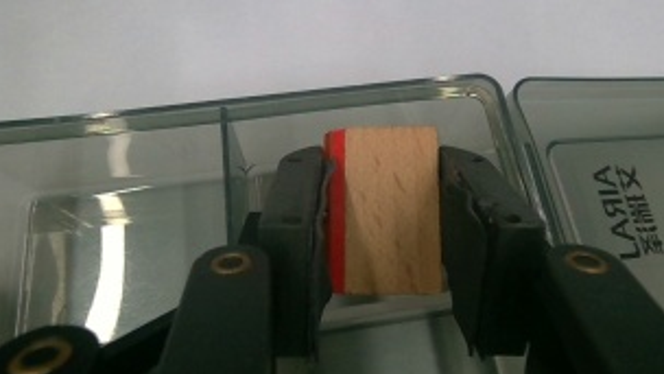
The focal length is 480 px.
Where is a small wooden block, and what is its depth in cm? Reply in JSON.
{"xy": [383, 197], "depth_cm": 8.4}
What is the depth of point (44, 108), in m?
0.150
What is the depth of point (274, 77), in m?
0.159
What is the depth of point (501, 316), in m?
0.072
